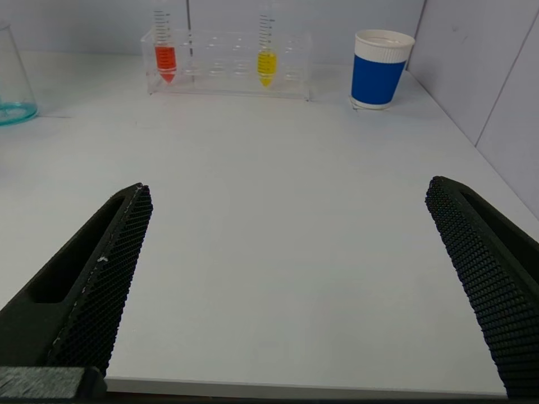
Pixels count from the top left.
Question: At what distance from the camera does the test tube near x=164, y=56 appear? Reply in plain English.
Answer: The test tube near x=164, y=56 sits 51.2 centimeters from the camera.

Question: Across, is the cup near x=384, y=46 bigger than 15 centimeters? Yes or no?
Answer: No

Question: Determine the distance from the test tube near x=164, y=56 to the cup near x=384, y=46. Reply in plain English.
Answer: The real-world distance between the test tube near x=164, y=56 and the cup near x=384, y=46 is approximately 29.5 centimeters.

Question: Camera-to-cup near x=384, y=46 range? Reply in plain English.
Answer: The z-distance from the camera to the cup near x=384, y=46 is 45.4 centimeters.

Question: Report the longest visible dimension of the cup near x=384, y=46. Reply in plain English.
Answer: Measured end to end, the cup near x=384, y=46 is approximately 10.8 centimeters.

